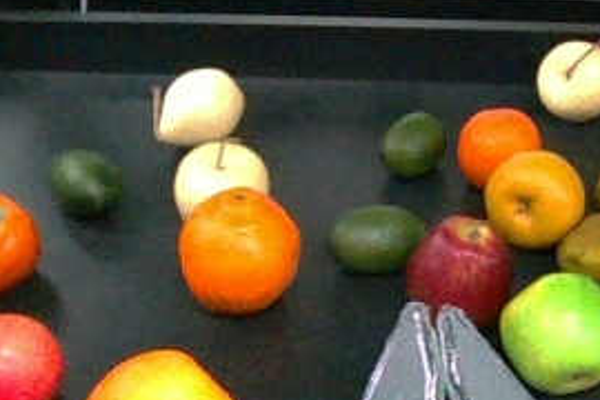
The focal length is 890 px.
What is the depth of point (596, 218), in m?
0.75
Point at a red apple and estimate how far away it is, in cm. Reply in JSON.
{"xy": [5, 365], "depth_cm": 57.7}
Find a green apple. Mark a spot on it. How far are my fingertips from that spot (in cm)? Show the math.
Where the fingertips would meet: pixel (422, 340), depth ≈ 10.0 cm
Green apple: pixel (563, 336), depth ≈ 60.2 cm
Forward = object depth - fingertip depth = 60.2 - 10.0 = 50.2 cm
Right of the fingertips ≈ 13.6 cm
Down from the fingertips ≈ 11.0 cm
Distance = √(forward² + right² + down²) = √(50.2² + 13.6² + 11.0²) = 53.2 cm
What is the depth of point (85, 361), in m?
0.67
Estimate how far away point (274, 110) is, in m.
0.99
